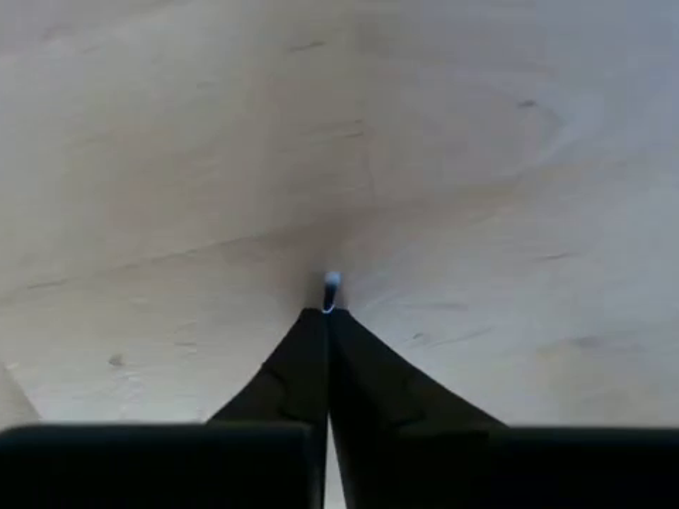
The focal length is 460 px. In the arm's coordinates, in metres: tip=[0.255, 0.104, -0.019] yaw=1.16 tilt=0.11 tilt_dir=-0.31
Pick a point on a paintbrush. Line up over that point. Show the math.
Paintbrush: at (331, 294)
Spot straight below the gripper: (329, 329)
Offset right in the image ~ 0.000 m
Offset up in the image ~ 0.011 m
Image right, in the arm's axes = (cos(yaw), sin(yaw)) = (cos(1.16), sin(1.16)) = (0.399, 0.917)
Image up, in the arm's axes = (-sin(yaw), cos(yaw)) = (-0.917, 0.399)
Move = offset right * image right + offset up * image up = 0.000 * (0.399, 0.917) + 0.011 * (-0.917, 0.399) = (-0.010, 0.004) m
New position = tip + move = (0.255, 0.104) + (-0.010, 0.004) = (0.245, 0.108) m
Distance to move = sqrt((-0.010)**2 + 0.004**2) = 0.011 m
Lined up before moving (within 0.02 m)? 0.011 < 0.02, so yes
